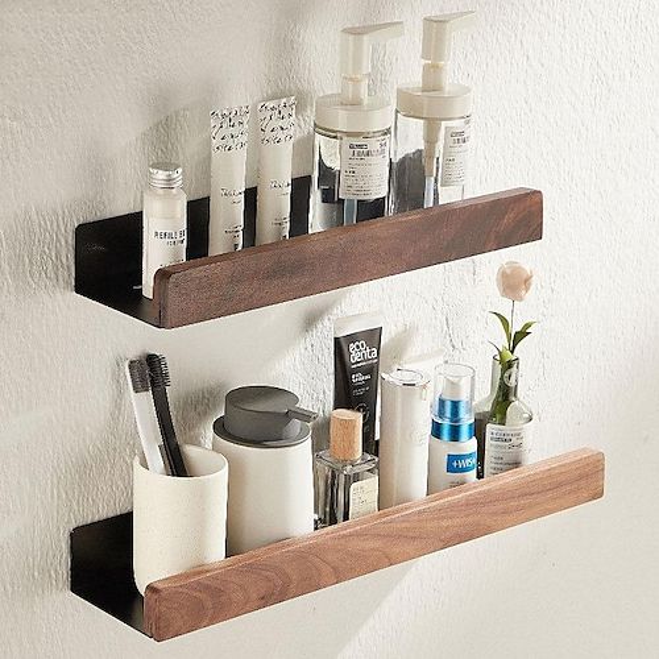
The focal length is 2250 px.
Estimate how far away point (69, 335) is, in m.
1.865
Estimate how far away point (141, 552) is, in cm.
188.4
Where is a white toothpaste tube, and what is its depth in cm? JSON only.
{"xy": [227, 178], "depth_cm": 185.2}
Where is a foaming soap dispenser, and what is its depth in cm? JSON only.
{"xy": [351, 137], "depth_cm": 189.5}
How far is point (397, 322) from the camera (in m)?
2.109
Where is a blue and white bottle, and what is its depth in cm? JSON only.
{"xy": [452, 429], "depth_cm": 203.9}
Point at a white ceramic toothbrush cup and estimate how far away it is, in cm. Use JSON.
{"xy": [179, 515], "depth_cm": 185.3}
